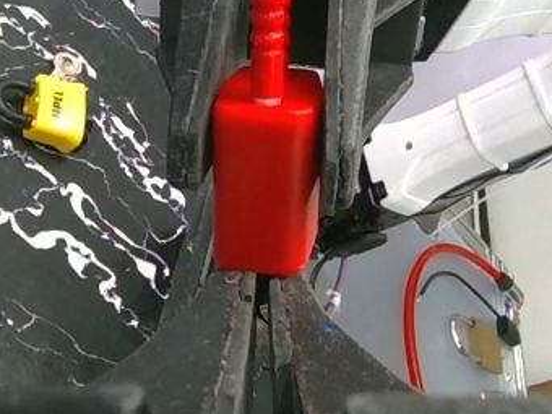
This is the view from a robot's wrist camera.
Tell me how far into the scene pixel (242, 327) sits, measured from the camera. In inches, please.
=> 4.0 in
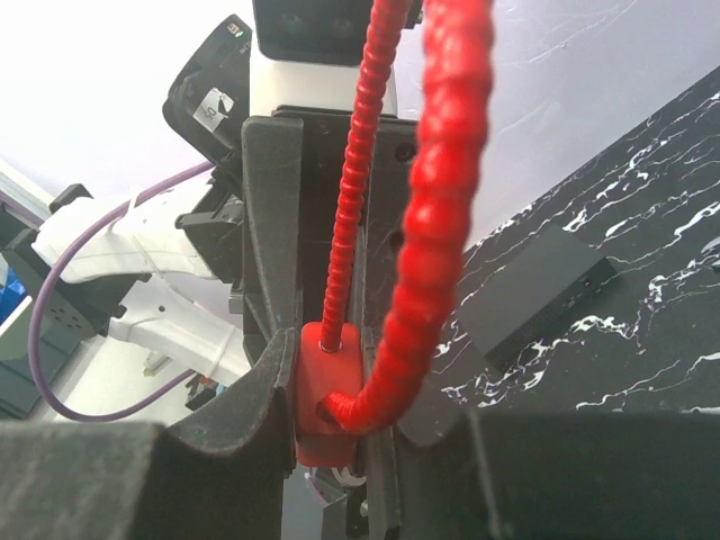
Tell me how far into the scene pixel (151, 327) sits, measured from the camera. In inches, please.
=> 18.4 in
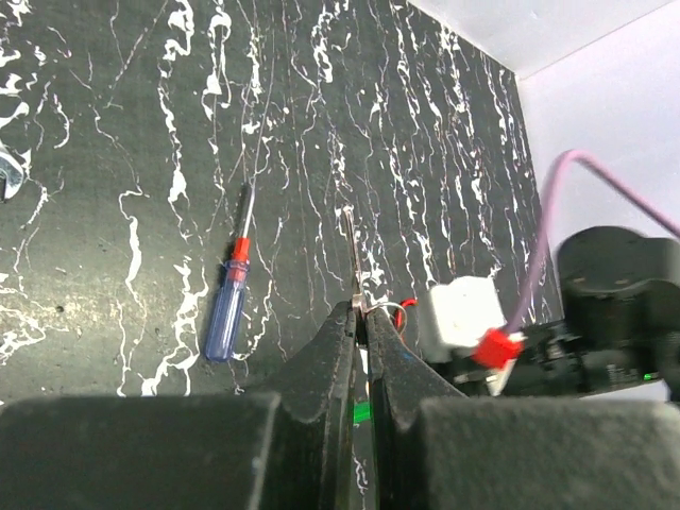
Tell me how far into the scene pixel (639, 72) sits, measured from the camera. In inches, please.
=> 31.0 in
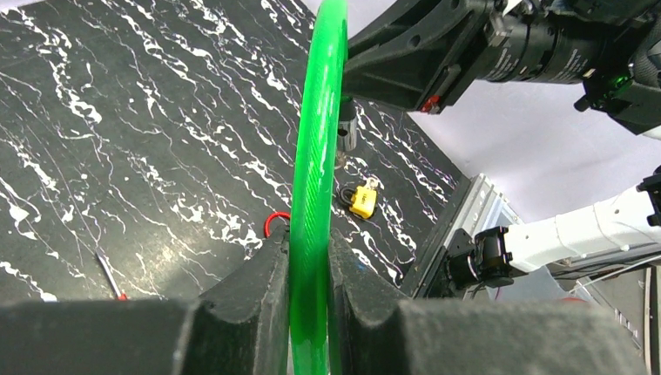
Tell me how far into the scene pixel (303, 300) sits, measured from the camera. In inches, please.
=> 4.5 in
